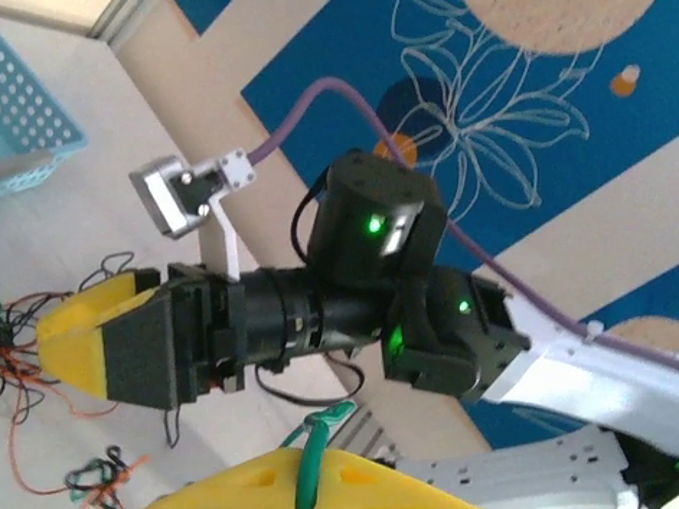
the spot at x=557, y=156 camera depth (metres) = 0.718
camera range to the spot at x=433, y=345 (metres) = 0.333
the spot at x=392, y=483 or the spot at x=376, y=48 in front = spot at x=392, y=483
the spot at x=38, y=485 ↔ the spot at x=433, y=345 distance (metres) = 0.324
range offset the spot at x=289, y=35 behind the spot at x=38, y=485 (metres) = 0.405
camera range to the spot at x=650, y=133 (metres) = 0.677
